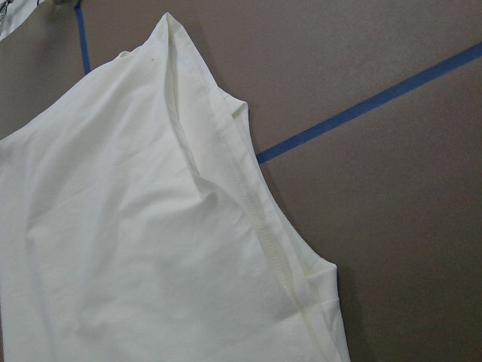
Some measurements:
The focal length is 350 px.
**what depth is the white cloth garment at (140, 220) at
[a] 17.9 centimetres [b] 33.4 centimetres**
[b]

